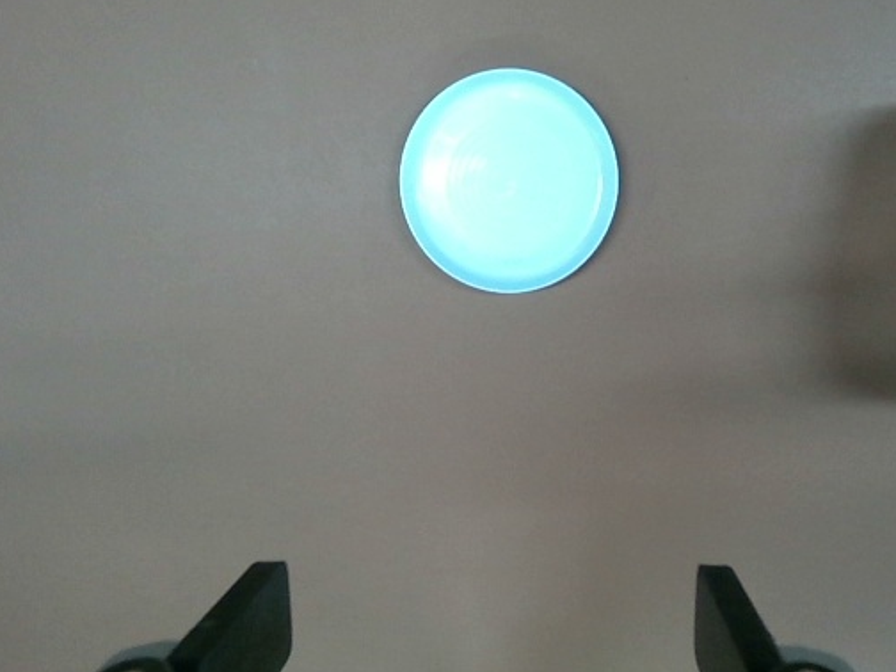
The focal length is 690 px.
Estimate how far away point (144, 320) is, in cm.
63.5
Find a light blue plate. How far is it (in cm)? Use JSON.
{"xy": [507, 168], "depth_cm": 59.1}
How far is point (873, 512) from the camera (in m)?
0.637
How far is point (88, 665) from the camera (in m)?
0.705
